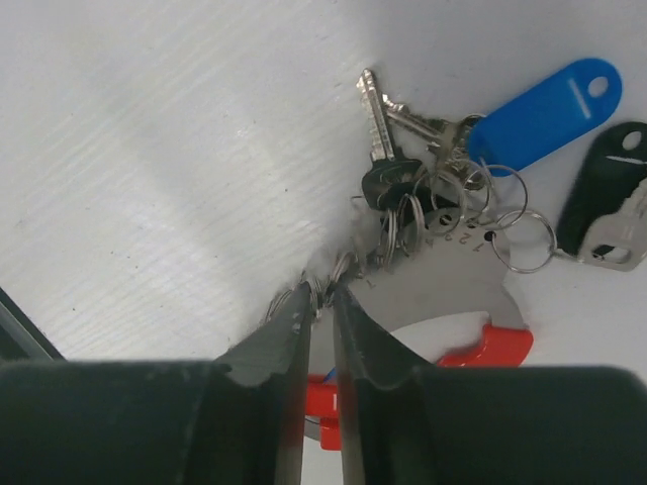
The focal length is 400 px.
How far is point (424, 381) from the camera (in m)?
0.034
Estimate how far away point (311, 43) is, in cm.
13.8
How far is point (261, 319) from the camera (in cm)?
18.7
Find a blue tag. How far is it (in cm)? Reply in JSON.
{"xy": [578, 98], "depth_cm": 12.5}
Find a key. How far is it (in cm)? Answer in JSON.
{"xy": [394, 174], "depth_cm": 14.5}
